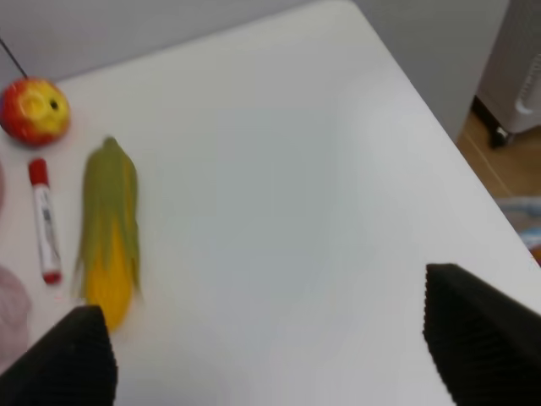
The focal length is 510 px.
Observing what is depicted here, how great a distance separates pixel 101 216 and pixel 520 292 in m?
0.36

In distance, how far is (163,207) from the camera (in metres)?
0.50

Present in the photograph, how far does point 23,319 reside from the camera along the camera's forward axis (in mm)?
450

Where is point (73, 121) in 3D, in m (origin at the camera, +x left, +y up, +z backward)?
(0.224, 0.097, -0.591)

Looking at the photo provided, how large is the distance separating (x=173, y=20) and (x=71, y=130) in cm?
18.0

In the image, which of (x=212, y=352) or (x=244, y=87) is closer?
(x=212, y=352)

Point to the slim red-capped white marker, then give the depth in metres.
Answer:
(45, 222), 0.502 metres

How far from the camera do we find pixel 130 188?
501 mm

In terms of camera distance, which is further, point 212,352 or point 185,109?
point 185,109

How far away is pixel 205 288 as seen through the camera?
0.44 metres

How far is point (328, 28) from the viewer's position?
0.62m

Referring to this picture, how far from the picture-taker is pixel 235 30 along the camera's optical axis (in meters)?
0.64

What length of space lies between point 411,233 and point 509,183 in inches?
45.33

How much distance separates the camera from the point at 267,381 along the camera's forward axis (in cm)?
39.0

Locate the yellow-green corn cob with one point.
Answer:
(108, 245)

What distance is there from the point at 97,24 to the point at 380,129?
0.35 metres

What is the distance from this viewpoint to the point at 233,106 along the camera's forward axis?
1.855 feet

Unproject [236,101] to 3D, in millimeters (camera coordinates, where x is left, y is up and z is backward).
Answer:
(36, 117, -570)
